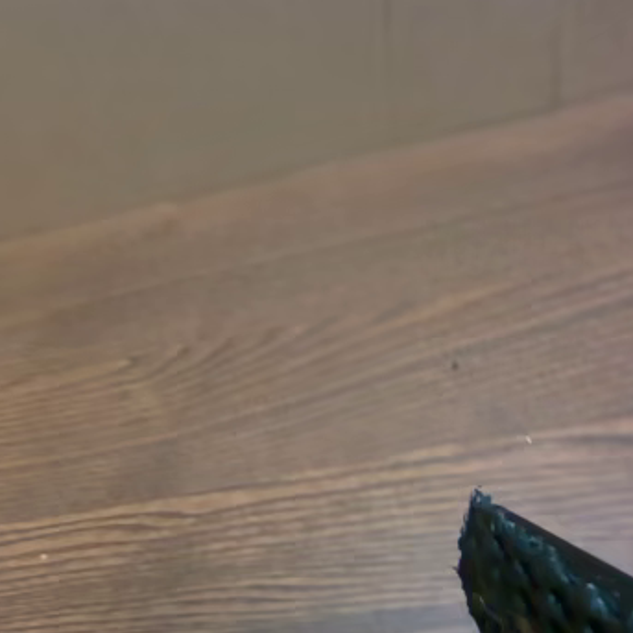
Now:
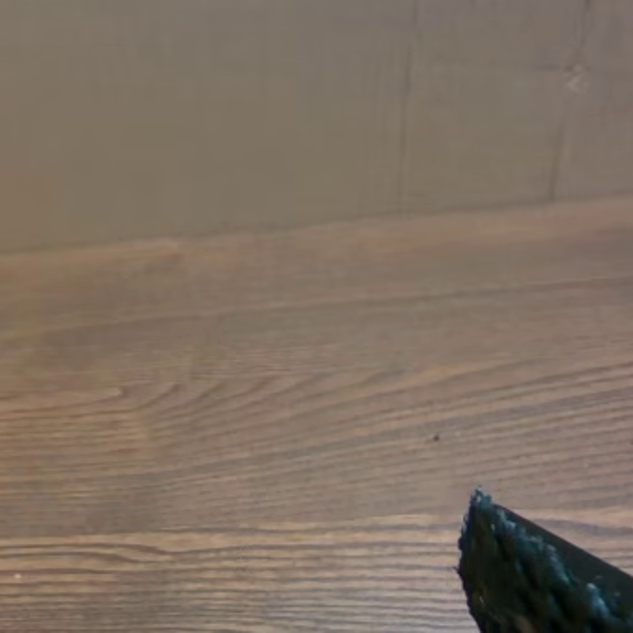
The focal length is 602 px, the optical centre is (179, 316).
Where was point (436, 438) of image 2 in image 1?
[454, 366]
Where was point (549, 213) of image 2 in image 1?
[553, 122]
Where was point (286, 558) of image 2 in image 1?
[311, 506]
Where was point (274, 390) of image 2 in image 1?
[283, 340]
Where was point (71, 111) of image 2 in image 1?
[45, 86]
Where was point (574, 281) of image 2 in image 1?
[587, 188]
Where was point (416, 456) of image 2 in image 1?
[435, 388]
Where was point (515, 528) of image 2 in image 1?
on the gripper
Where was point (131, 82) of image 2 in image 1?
[103, 46]
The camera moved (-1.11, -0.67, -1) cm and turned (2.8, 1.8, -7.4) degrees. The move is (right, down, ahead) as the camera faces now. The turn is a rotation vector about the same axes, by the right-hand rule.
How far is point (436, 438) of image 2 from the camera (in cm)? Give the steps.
Match in image 1: (454, 366)
Lens distortion: small
With the camera's turn undone = (454, 366) rotated by (-2.8, -1.8, 7.4) degrees = (423, 428)
Parallax in x = 423 − 436 = -13 px
Pixels from centre = 423 − 179 = 244 px
Depth = (focal length × move right − pixels from centre × move ahead) ÷ parallax = (602 × (-1.11) − 244 × (-1)) ÷ (-13) = (-668.22 − (-244)) ÷ (-13) = -424.22 ÷ (-13) = 32.6 cm
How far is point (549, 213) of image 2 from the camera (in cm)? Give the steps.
Match in image 1: (553, 122)
Lens distortion: small
With the camera's turn undone = (553, 122) rotated by (-2.8, -1.8, 7.4) degrees = (542, 204)
Parallax in y = 204 − 213 = -9 px, too small to triangulate
Depth by eye ≈ 55.8 cm
